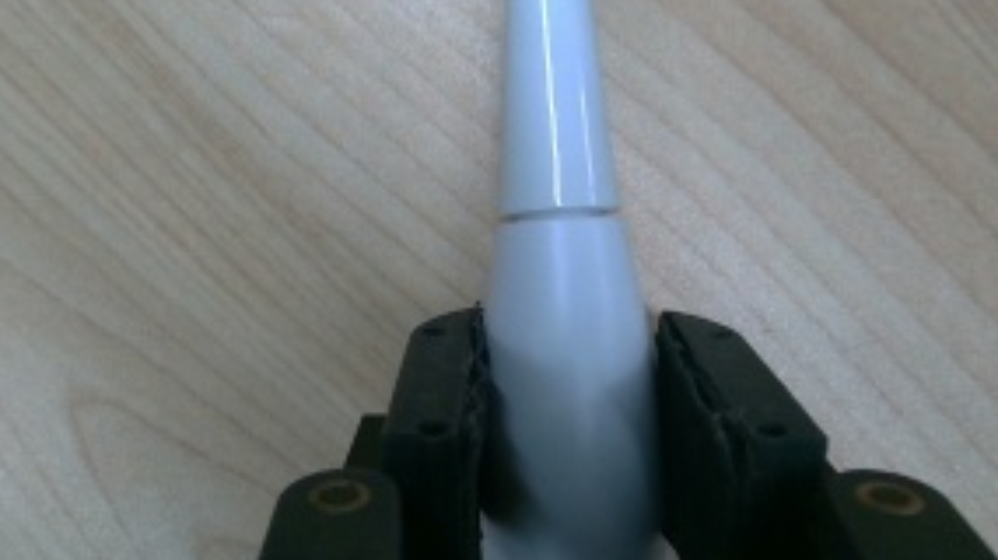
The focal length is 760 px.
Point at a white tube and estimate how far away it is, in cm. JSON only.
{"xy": [572, 544], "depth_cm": 8.3}
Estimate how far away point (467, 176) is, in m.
0.111
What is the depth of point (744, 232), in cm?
11.2
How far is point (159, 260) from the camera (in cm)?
11.1
